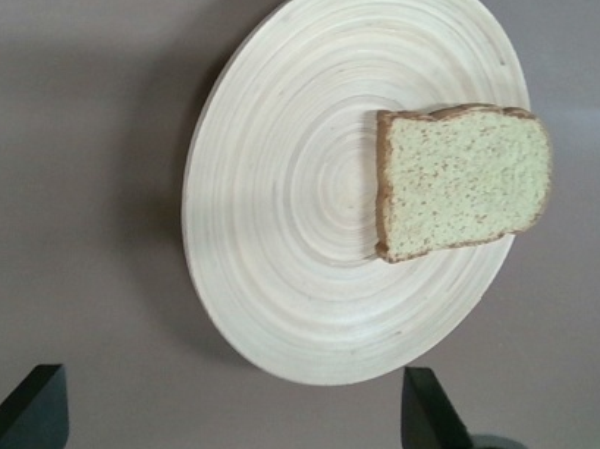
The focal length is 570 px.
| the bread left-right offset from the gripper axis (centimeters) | right 16.3 |
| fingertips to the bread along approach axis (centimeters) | 28.4 |
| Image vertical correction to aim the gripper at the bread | up |
